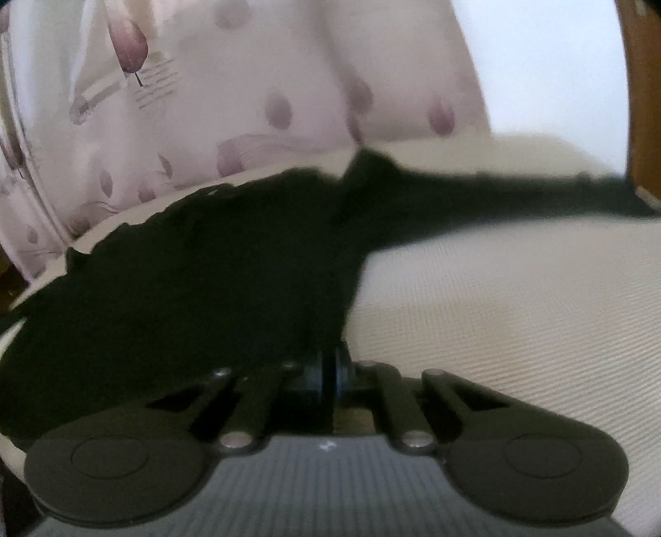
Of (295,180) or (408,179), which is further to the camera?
(295,180)

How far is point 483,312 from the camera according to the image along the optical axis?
17.0 centimetres

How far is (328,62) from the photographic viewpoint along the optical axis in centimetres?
45.0

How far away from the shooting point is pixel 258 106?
1.693ft

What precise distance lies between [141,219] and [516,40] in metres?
0.809

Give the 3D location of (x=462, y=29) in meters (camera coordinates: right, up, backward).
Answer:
(0.233, 0.403, -0.367)

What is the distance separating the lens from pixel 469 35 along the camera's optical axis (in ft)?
1.220

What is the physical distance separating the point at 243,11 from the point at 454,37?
0.369 meters

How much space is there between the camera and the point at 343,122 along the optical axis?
52.1 cm

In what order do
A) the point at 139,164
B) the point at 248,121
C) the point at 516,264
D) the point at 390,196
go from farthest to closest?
the point at 139,164 > the point at 248,121 > the point at 390,196 > the point at 516,264

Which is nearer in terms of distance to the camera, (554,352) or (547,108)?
(554,352)

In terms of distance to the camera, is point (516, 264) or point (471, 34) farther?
point (471, 34)

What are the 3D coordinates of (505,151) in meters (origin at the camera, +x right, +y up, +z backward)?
(0.286, 0.184, -0.406)

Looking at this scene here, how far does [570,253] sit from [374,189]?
0.188 meters

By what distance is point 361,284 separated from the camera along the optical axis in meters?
0.222

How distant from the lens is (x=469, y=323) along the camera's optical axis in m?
0.167

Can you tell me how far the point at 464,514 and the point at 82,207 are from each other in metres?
0.976

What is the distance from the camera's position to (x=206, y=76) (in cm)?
47.4

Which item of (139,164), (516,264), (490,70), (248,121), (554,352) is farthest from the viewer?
(139,164)

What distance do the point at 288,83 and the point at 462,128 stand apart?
328 mm

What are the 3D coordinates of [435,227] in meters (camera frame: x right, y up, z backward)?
(0.093, 0.033, -0.249)

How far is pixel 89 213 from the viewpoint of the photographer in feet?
2.244

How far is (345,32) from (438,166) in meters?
0.259
